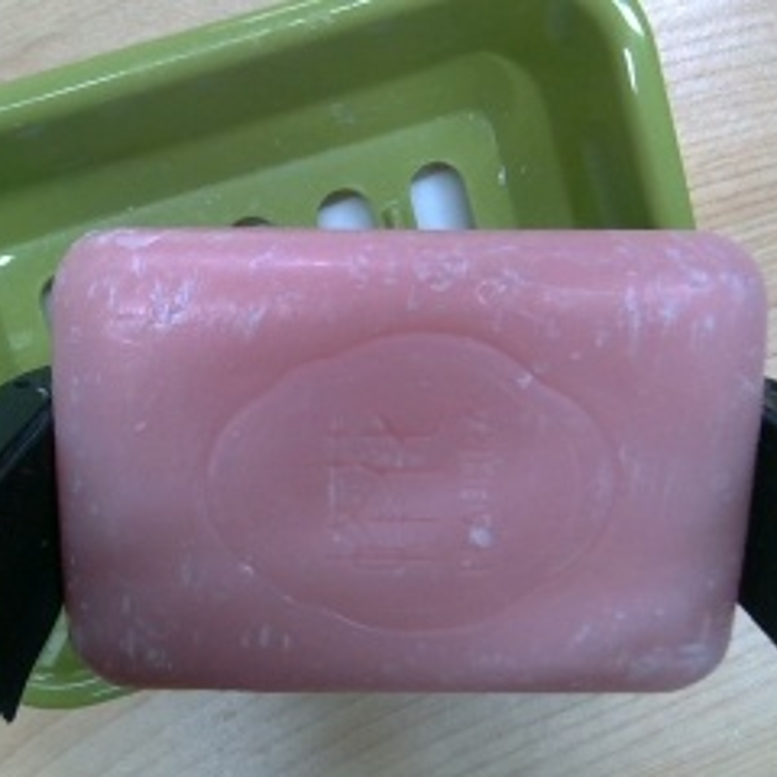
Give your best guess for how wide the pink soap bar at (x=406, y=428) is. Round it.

Best guess: 5 cm.

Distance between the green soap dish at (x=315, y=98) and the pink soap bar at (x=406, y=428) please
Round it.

About 7 cm, straight-line.

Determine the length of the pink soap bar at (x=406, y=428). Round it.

Maybe 7 cm.

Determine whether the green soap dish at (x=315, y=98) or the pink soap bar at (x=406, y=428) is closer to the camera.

Pretty sure it's the pink soap bar.

